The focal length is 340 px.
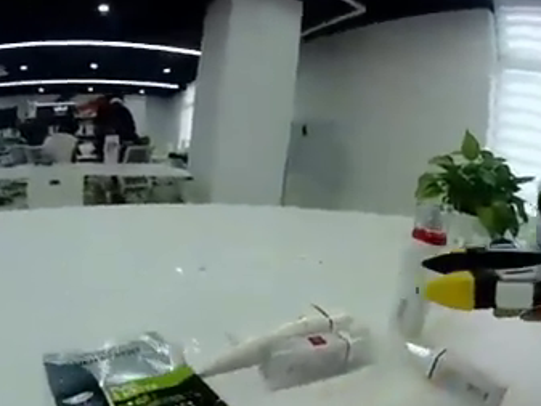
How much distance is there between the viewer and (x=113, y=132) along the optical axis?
10.574 feet

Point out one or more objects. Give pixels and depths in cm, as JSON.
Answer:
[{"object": "white table", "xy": [109, 281], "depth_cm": 41.6}, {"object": "small pale bottle", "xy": [464, 377], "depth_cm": 26.3}, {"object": "red collar", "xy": [431, 236], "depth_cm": 36.3}, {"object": "potted plant", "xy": [475, 183], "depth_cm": 88.7}]

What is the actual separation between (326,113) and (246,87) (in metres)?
1.069

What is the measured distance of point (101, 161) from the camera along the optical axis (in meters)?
3.092

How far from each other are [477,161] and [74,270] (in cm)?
116.1

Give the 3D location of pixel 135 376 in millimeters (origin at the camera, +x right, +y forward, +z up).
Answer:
(-109, 233, -137)

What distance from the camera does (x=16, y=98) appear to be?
4610 millimetres

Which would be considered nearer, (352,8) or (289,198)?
(352,8)

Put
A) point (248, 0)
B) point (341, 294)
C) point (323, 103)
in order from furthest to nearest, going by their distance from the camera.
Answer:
point (323, 103) > point (248, 0) > point (341, 294)

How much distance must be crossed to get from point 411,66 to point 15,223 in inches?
119.70

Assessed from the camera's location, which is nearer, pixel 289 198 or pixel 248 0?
pixel 248 0

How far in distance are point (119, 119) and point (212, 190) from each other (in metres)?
1.482

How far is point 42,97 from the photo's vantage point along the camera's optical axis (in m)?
4.840

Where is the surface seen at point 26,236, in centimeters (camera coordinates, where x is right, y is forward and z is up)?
(-49.4, 56.3, -4.6)

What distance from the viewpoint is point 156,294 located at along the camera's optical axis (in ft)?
1.312

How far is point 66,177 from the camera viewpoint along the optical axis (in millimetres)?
1990

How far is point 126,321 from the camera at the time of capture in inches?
12.65

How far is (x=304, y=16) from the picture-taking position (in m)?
3.487
